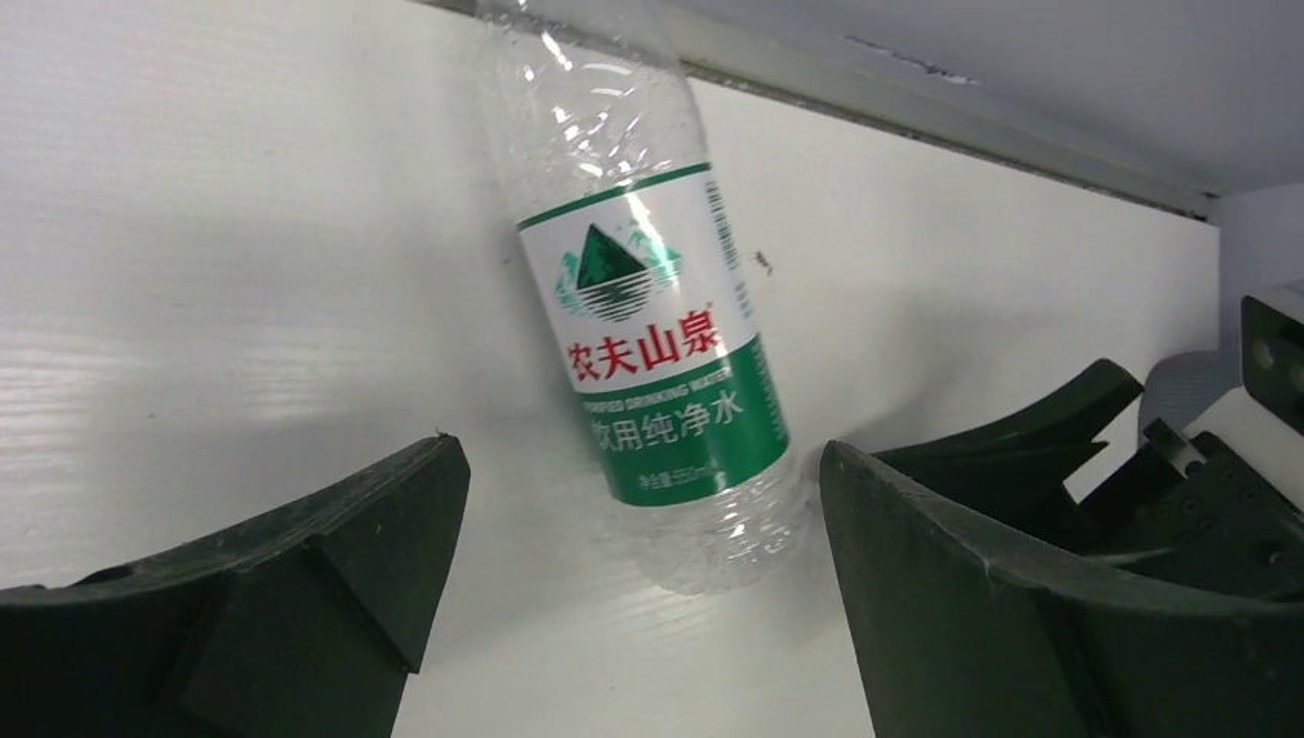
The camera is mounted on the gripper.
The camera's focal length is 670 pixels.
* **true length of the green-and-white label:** 9.0 cm.
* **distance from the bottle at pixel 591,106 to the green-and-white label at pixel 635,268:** 4.6 cm.
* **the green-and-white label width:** 5.7 cm.
